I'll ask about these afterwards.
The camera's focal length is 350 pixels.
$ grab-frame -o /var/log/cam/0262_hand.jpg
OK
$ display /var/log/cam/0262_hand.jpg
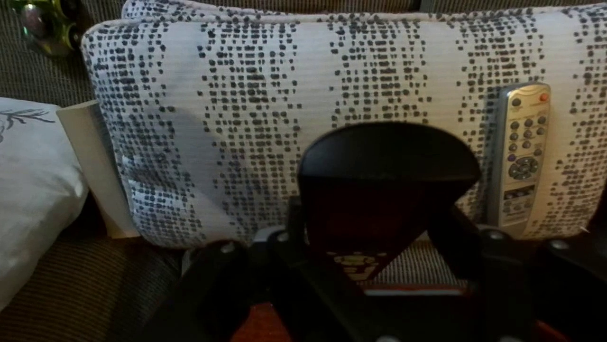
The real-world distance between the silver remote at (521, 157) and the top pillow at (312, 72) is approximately 21 cm.
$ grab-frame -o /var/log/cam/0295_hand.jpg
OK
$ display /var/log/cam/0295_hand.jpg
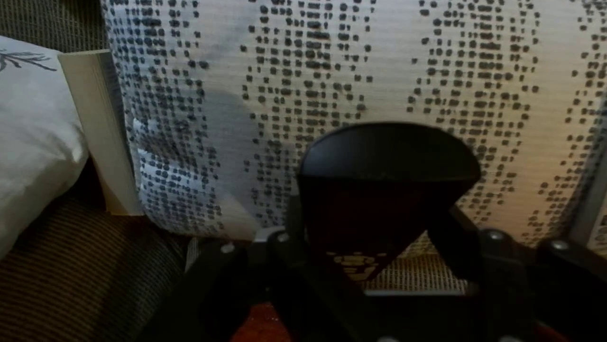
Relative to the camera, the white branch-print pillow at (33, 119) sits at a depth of 33 cm.
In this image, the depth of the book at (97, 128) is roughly 34 cm.
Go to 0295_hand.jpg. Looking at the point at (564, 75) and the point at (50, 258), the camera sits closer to the point at (564, 75).
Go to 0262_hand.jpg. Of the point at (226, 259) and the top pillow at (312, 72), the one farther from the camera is the top pillow at (312, 72).
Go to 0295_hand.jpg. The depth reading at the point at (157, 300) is 38 cm.
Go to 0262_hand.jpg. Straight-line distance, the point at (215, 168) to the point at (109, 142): 15 cm.
